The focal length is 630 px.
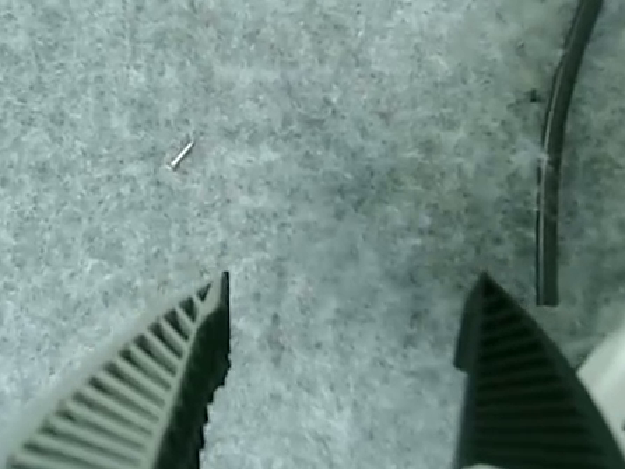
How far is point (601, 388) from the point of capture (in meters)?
0.14

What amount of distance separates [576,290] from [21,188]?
147 mm

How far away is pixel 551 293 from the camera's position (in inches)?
6.07

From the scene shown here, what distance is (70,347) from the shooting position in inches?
6.61

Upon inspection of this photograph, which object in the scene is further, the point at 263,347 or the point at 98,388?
the point at 263,347

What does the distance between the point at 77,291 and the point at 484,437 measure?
0.12 metres

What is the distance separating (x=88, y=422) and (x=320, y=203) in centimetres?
9.0

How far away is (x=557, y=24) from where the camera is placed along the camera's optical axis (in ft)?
0.52

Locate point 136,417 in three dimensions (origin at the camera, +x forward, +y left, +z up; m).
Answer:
(0.088, 0.025, -0.026)

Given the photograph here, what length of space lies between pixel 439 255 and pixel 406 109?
0.124 ft

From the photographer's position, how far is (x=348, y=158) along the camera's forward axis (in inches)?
6.42

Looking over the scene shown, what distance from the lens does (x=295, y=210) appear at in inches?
6.45

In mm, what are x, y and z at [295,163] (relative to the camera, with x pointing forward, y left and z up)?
(164, 4, 19)

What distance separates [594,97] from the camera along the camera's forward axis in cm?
15.9

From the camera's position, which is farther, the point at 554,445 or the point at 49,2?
the point at 49,2

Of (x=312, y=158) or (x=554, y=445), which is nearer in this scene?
(x=554, y=445)

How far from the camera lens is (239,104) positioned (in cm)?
16.6

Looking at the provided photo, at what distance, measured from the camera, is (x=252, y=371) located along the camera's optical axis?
16.4 centimetres

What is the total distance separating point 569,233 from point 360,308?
2.12 inches

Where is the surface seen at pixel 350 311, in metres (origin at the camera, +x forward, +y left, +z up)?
(0.162, -0.010, -0.019)

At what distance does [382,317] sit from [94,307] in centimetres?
7.7
